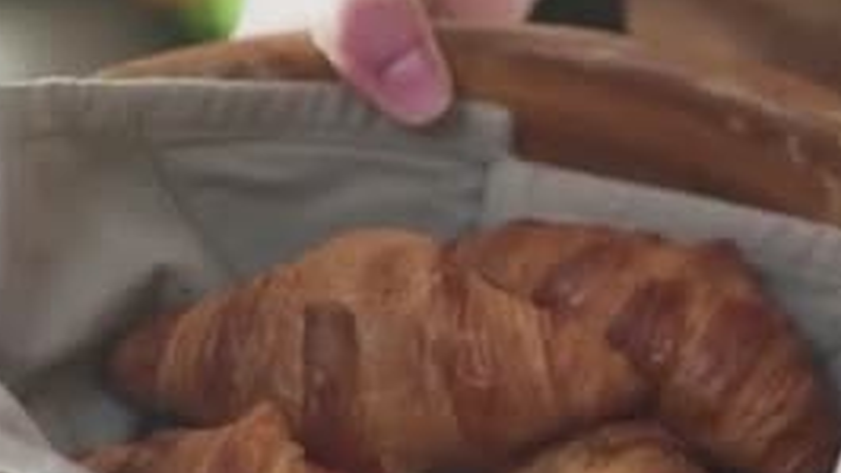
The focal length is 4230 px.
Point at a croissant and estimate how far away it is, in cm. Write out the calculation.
Position in the image: (379, 363)
Opposite edges: (119, 344), (645, 388)
Size in pixels = √((645 − 119)² + (388 − 344)²) = 528 px
Real size ≈ 12.9 cm
Depth = focal length × real size ÷ size in pixels = 4230 × 12.9 ÷ 528 = 103.3 cm
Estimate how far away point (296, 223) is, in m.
1.122
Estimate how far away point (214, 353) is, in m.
1.041
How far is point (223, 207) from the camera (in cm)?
111.6
